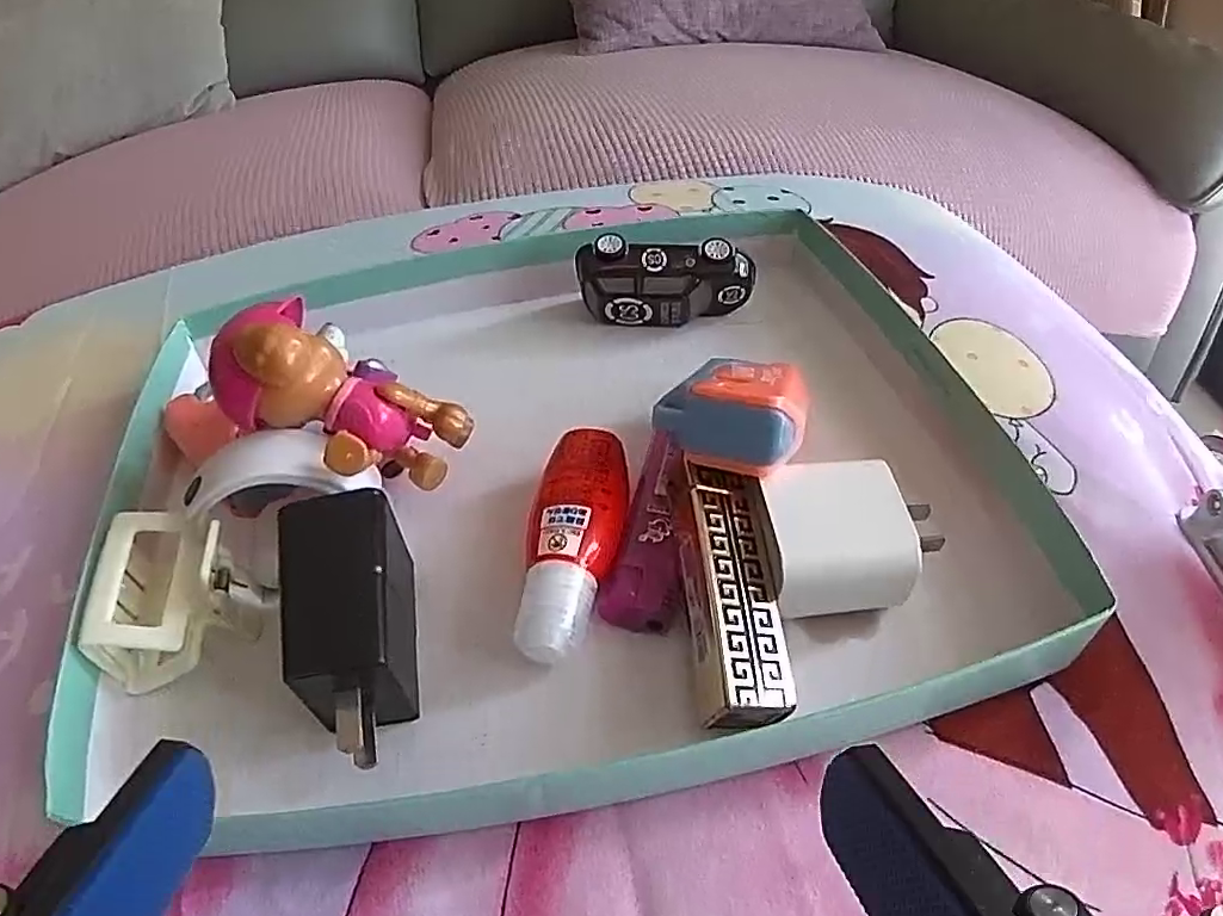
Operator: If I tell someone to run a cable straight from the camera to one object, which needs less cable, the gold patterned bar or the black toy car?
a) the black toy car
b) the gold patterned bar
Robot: b) the gold patterned bar
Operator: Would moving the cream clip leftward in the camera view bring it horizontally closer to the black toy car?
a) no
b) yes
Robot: a) no
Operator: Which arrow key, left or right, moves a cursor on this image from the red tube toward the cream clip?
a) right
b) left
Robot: b) left
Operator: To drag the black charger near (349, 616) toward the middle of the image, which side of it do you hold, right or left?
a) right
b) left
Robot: a) right
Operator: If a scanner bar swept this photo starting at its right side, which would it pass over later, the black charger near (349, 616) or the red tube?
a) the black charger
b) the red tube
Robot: a) the black charger
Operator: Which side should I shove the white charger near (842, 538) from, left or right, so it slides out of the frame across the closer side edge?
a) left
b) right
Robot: a) left
